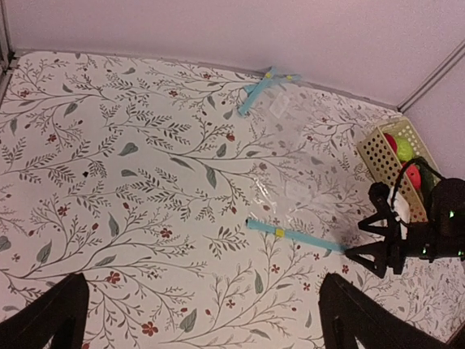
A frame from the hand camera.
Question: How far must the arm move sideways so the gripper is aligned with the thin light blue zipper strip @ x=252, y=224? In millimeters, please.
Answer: right by 73 mm

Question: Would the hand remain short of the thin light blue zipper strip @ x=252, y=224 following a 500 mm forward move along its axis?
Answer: no

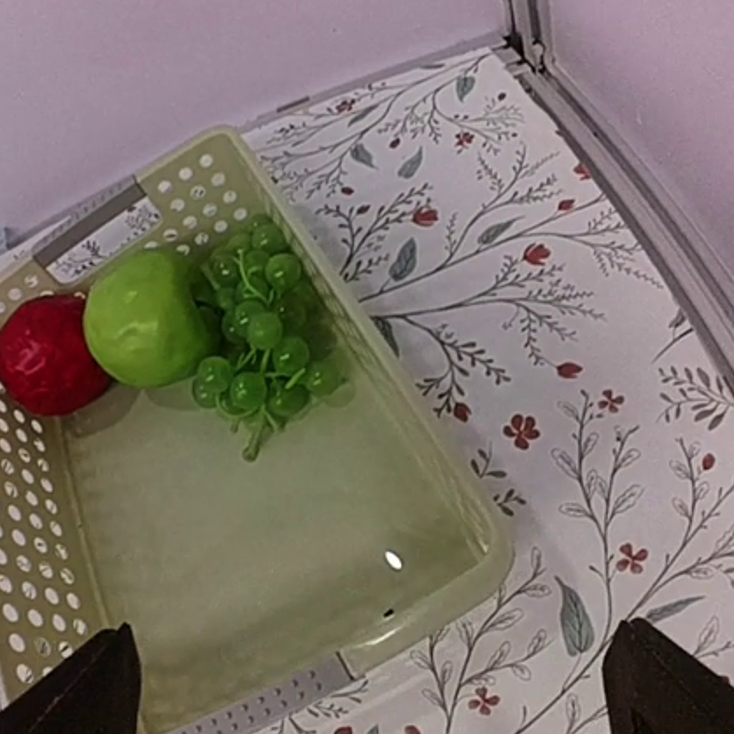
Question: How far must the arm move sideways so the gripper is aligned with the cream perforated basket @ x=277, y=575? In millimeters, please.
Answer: left by 41 mm

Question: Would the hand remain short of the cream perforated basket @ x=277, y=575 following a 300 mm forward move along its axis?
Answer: no

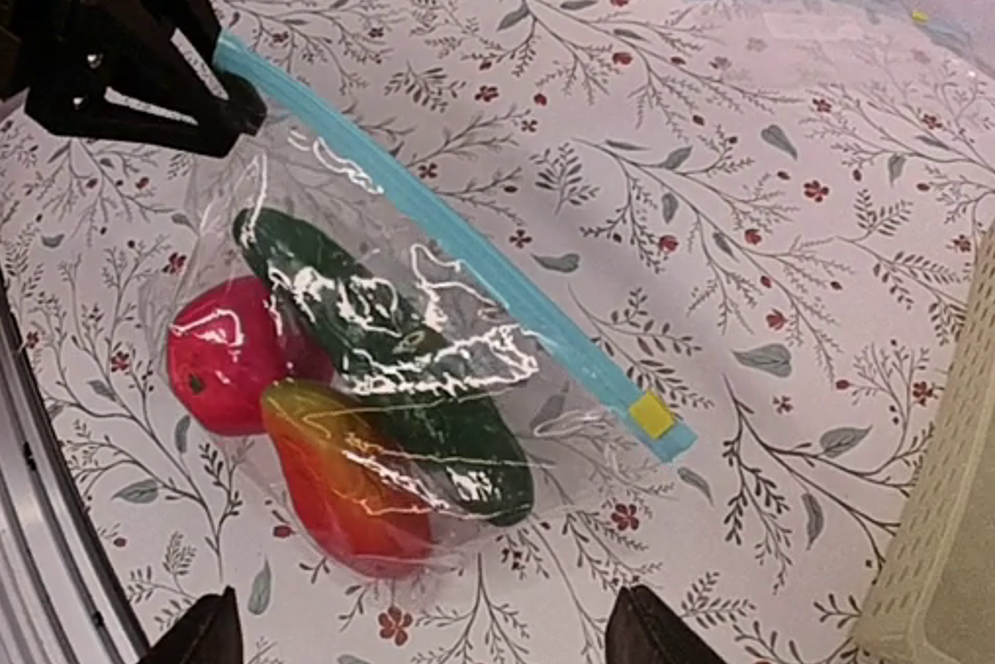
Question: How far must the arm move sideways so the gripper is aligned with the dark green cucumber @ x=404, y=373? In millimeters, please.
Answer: left by 4 mm

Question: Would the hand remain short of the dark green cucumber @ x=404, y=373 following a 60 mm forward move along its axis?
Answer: yes

